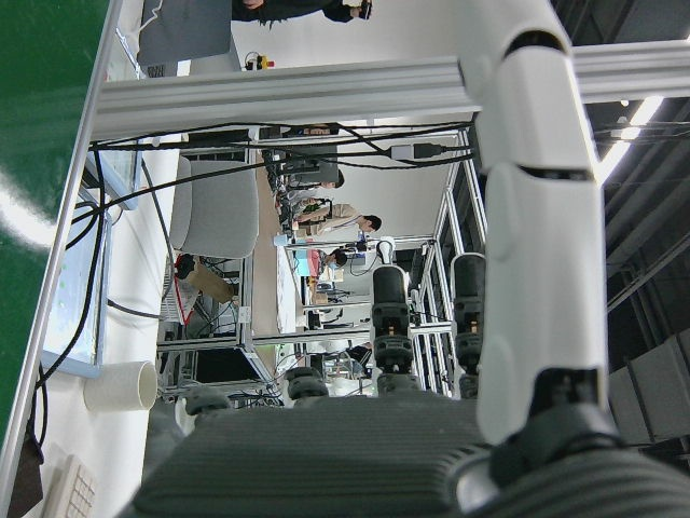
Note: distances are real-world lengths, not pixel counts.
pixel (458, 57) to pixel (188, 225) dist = 182.9 cm.
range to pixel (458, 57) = 12.3 cm.
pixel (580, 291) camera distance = 9.1 cm.
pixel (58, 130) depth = 31.6 cm.
